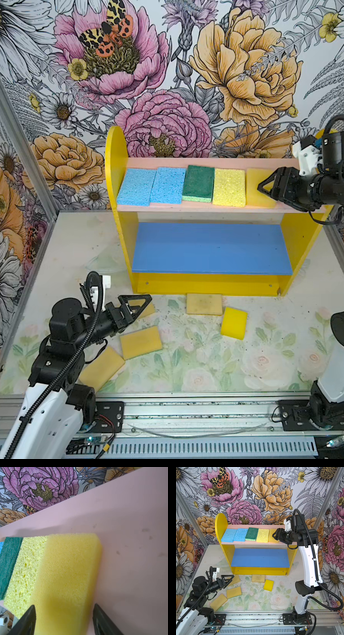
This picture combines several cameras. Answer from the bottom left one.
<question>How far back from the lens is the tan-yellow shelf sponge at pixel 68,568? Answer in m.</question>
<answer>0.102m</answer>
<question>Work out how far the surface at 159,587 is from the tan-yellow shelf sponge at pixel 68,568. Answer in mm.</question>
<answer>81mm</answer>
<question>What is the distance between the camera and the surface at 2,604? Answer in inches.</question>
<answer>6.0in</answer>
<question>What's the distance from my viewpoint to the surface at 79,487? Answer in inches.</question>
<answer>16.5in</answer>
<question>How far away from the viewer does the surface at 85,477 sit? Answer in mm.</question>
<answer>387mm</answer>
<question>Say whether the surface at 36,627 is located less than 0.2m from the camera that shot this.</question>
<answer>yes</answer>
